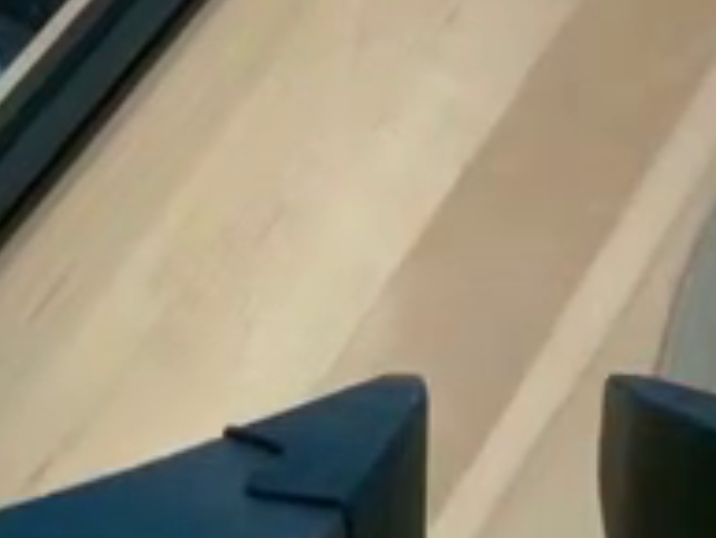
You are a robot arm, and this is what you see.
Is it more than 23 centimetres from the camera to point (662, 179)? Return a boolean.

True

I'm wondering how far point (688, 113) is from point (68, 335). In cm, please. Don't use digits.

Twenty centimetres.

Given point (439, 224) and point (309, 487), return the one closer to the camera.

Point (309, 487).

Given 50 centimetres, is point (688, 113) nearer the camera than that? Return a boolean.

True

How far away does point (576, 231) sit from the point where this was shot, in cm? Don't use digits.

Thirty-five centimetres.

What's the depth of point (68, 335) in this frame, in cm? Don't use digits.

Thirty-four centimetres.

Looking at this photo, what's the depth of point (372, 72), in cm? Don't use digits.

Thirty-seven centimetres.

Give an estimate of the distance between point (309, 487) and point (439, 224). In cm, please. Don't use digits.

Twenty-nine centimetres.

